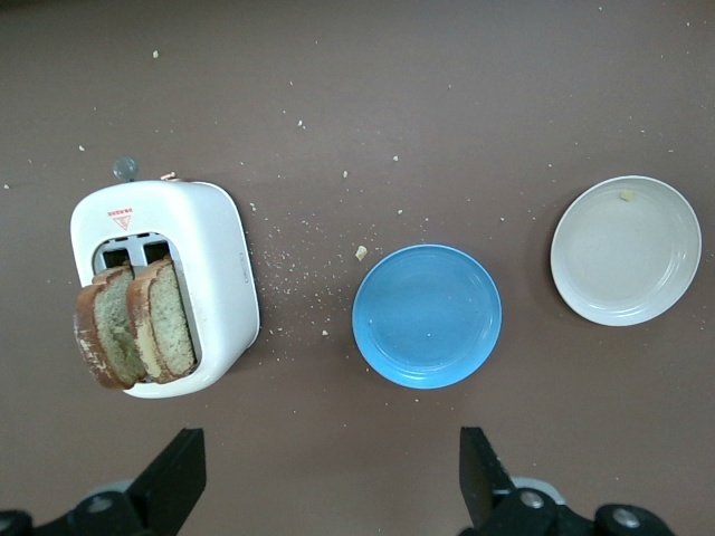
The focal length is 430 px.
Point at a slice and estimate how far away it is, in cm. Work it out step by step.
Location: (103, 332)
Edge pixels: (99, 273), (114, 387)
Apparent span = √((114 - 99)² + (387 - 273)²) = 115 px
Actual span ≈ 10.4 cm
Distance = focal length × actual span / apparent span = 430 × 10.4 / 115 = 38.9 cm
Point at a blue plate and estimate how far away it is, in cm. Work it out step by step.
Location: (428, 306)
Edge pixels: (352, 316), (501, 316)
Apparent span = 501 - 352 = 149 px
Actual span ≈ 19.9 cm
Distance = focal length × actual span / apparent span = 430 × 19.9 / 149 = 57.4 cm
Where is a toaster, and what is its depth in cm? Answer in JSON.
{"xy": [140, 222], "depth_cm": 41.8}
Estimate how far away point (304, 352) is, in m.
0.608
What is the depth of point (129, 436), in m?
0.628
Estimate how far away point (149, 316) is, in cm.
36.2
